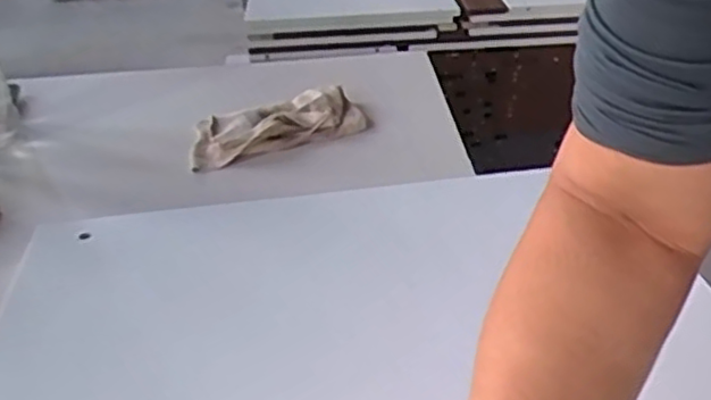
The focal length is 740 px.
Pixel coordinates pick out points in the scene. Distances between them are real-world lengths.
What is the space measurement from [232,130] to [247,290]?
23.3 centimetres

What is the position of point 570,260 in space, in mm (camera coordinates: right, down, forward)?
(102, 29, 350)

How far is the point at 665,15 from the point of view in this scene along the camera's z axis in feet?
0.921

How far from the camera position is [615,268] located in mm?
345

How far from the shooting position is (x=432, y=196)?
738 millimetres

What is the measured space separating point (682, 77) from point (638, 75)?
0.017 metres

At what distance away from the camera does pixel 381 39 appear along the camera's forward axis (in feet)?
6.555

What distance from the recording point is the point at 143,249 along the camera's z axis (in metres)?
0.687

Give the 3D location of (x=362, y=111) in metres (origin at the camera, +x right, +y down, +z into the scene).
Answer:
(0.009, -0.110, 0.930)

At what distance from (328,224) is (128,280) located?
7.65 inches

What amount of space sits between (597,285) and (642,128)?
0.243 feet

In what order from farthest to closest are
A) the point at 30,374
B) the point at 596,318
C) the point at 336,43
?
1. the point at 336,43
2. the point at 30,374
3. the point at 596,318

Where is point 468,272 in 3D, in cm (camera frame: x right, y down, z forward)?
(12.1, 7.7, 79.0)

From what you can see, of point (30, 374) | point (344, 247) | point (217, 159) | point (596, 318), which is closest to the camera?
point (596, 318)

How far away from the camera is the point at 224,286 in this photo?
70.9cm

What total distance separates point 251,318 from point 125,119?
0.343 m

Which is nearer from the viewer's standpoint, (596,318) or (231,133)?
(596,318)

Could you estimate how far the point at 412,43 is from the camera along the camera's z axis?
6.763ft

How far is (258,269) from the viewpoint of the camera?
0.717 metres

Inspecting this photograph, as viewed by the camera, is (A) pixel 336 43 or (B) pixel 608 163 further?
(A) pixel 336 43

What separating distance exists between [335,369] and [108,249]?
26.7 cm

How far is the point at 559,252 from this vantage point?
0.355 m

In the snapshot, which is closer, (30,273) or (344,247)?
(30,273)
